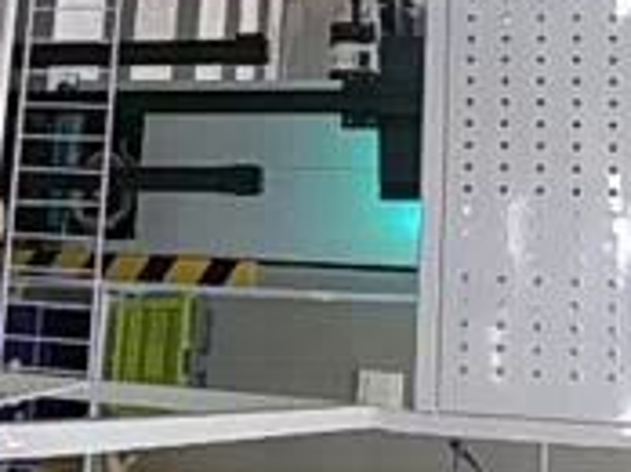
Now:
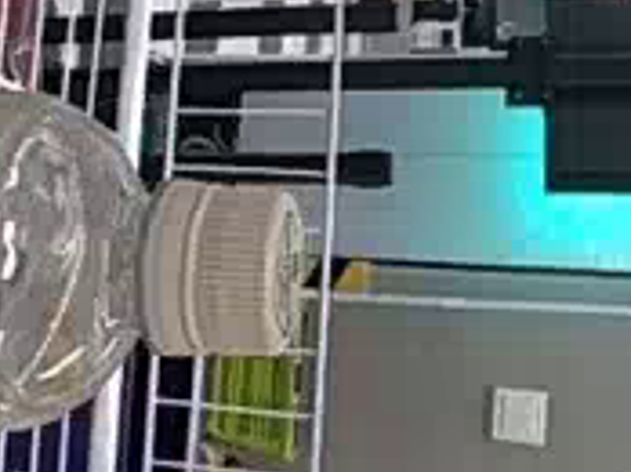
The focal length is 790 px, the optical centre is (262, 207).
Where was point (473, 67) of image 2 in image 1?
[318, 96]
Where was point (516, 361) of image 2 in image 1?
[378, 346]
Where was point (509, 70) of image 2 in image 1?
[345, 100]
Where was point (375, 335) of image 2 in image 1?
[260, 327]
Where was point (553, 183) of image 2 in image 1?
[383, 193]
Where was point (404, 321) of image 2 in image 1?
[285, 314]
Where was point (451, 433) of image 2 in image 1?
hidden
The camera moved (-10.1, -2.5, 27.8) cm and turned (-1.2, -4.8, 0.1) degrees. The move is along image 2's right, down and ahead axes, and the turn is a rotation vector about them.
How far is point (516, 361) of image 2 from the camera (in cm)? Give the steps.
In image 1: (378, 346)
Lens distortion: small
Without the rotation = (378, 346) rotated by (1.2, 4.8, -0.1) degrees = (446, 331)
Parallax in x = 446 - 516 = -70 px
Pixels from centre = 446 - 262 = 184 px
Depth = (focal length * move right - pixels from centre * move ahead) / parallax = (790 * (-10.1) - 184 * 27.8) / (-70) = (-7979 - 5115.2) / (-70) = -13094.2 / (-70) = 187.1 cm
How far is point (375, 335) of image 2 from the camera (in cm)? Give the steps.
In image 1: (260, 327)
Lens distortion: small
Without the rotation = (260, 327) rotated by (1.2, 4.8, -0.1) degrees = (326, 310)
Parallax in x = 326 - 375 = -49 px
Pixels from centre = 326 - 262 = 64 px
Depth = (focal length * move right - pixels from centre * move ahead) / parallax = (790 * (-10.1) - 64 * 27.8) / (-49) = (-7979 - 1779.2) / (-49) = -9758.2 / (-49) = 199.1 cm
